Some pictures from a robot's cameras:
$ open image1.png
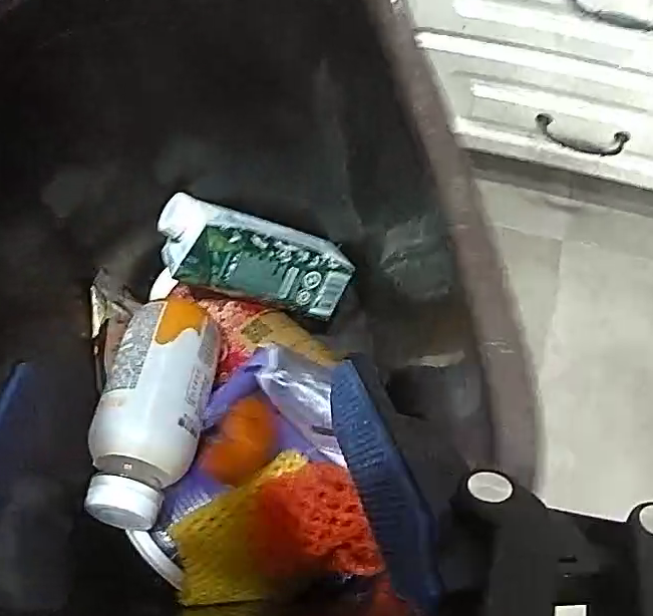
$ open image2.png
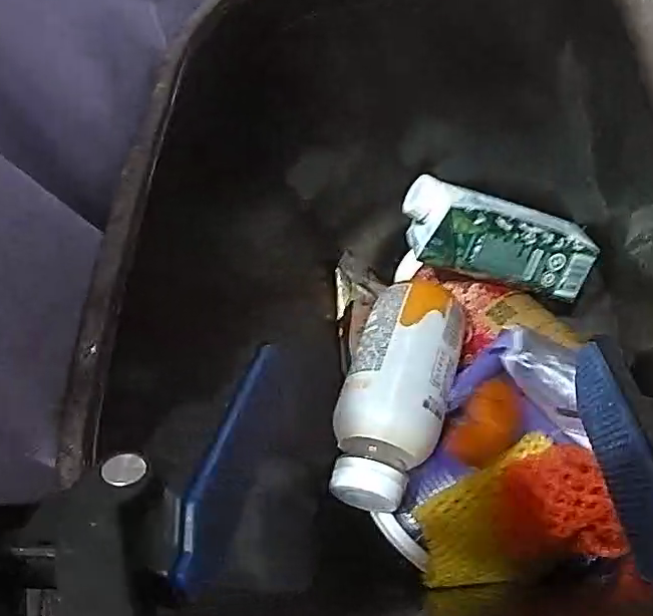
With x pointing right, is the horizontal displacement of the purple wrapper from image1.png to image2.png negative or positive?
positive
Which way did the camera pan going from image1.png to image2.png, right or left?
left
